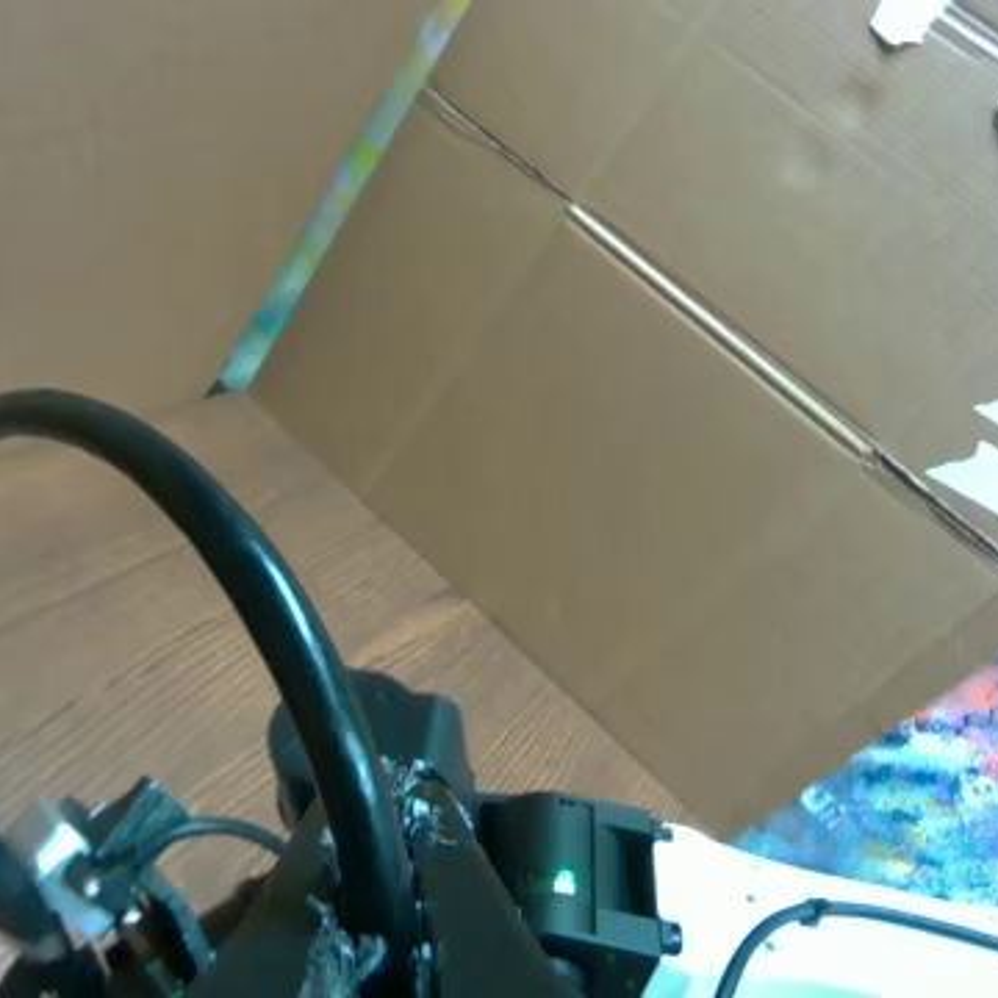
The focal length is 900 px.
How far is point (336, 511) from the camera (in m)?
1.108
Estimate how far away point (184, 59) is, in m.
0.692
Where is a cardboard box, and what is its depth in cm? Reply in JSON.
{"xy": [705, 261], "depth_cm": 87.5}
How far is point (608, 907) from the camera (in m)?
0.337
